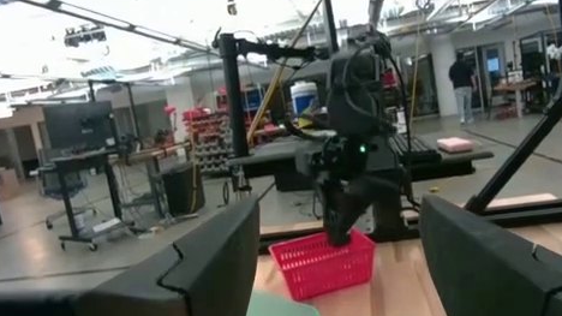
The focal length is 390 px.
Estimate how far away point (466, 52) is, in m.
4.456
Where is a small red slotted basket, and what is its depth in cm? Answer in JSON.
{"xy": [322, 268], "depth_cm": 57.2}
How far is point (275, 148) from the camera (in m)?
1.284
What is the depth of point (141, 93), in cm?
444.1
